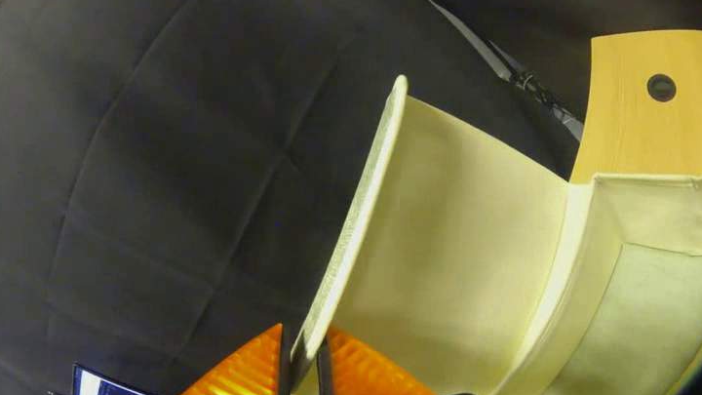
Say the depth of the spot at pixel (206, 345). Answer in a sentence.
The camera is 666 mm from the spot at pixel (206, 345).
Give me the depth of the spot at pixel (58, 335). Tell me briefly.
About 518 mm.
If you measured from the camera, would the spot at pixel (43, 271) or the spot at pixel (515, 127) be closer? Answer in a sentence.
The spot at pixel (43, 271) is nearer the lens.
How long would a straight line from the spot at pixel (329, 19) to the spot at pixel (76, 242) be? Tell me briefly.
Close to 816 mm.
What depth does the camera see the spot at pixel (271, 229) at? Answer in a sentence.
It's 665 mm away.
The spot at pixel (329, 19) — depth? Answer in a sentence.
It's 601 mm away.
